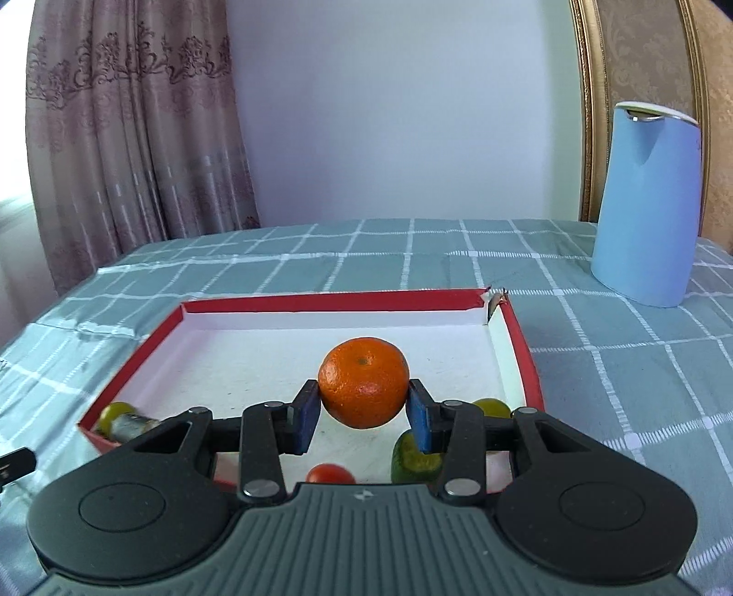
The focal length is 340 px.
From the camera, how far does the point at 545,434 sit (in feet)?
0.248

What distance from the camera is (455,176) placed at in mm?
965

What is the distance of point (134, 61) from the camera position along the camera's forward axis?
68.8 centimetres

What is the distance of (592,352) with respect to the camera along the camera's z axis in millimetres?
244

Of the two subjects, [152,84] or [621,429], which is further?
[152,84]

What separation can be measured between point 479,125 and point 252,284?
31.87 inches

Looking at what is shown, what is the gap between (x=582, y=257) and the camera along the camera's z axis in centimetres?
40.9

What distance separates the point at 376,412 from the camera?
4.55 inches

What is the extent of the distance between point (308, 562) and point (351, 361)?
0.082 metres

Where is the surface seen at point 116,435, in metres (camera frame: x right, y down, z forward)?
(-0.165, 0.088, 0.175)

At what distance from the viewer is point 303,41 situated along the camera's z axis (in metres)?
0.905

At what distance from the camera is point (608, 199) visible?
322 mm

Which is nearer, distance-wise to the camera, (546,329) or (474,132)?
(546,329)

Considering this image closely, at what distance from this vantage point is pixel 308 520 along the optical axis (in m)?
0.049

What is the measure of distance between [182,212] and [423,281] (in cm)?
94.5

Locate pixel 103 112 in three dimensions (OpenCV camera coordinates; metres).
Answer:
(-0.722, -0.536, 0.634)

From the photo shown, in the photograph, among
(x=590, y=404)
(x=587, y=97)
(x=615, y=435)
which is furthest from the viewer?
(x=587, y=97)

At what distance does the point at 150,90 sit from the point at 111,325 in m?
0.865

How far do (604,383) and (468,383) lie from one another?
0.374ft

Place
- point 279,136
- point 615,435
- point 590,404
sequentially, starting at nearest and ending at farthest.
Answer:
point 615,435, point 590,404, point 279,136

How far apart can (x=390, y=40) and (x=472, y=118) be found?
1.175 ft

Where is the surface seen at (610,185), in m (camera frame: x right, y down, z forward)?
(0.297, -0.143, 0.313)
